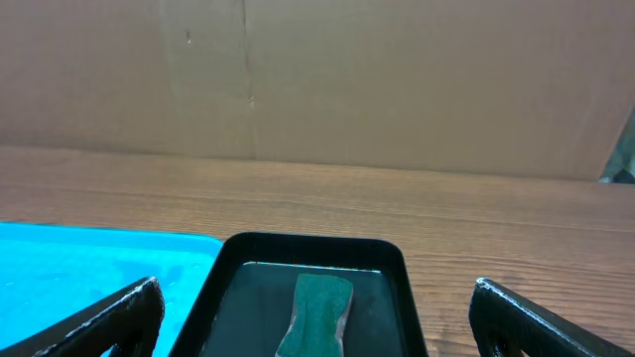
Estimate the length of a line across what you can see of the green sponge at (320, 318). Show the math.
Real span ~ 4.4 cm
Endpoints: (292, 314), (344, 322)
Span in pixels = sqrt((344 - 292)**2 + (322 - 314)**2) = 53 px
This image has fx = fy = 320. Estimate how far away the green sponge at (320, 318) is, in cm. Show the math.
Distance from the camera = focal length * real span / span in pixels = 320 * 4.4 / 53 = 26.6 cm
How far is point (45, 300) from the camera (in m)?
0.312
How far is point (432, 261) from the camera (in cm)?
38.4
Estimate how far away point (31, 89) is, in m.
0.628
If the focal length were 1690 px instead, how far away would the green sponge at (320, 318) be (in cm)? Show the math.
Distance from the camera = focal length * real span / span in pixels = 1690 * 4.4 / 53 = 140.3 cm
